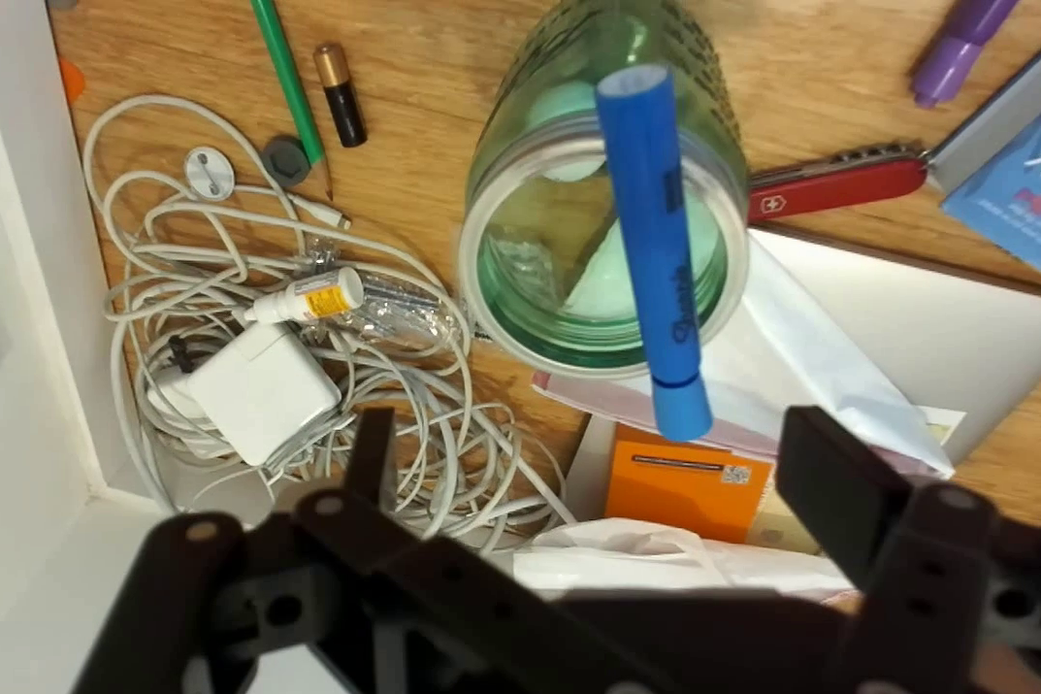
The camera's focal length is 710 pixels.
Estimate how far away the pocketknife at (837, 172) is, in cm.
33.6
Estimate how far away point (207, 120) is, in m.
0.394
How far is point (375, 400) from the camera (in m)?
0.503
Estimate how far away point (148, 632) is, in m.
0.088
